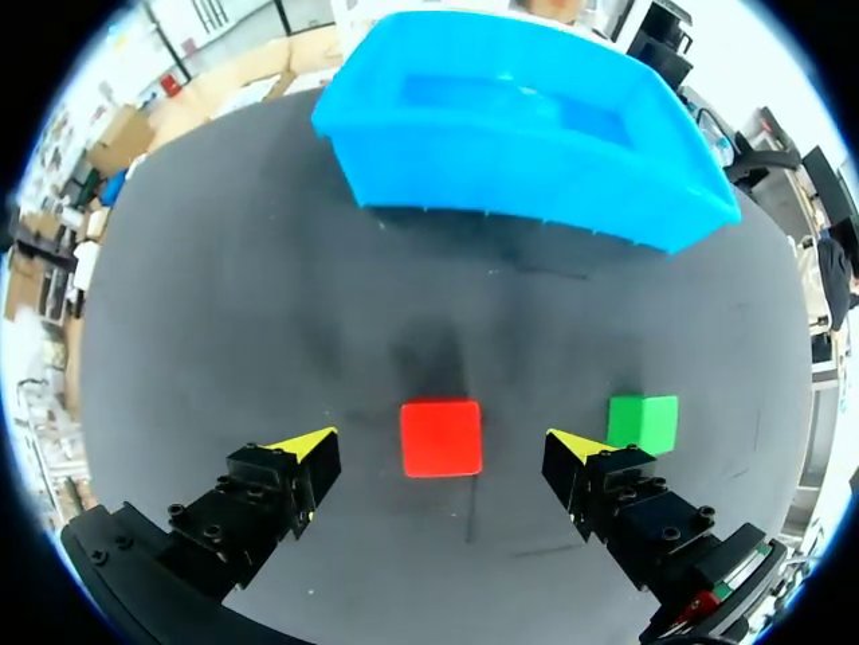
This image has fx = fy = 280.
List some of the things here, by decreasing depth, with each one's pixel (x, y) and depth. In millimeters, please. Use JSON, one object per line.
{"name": "green cube", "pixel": [650, 423], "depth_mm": 105}
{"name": "red cube", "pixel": [439, 437], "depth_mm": 101}

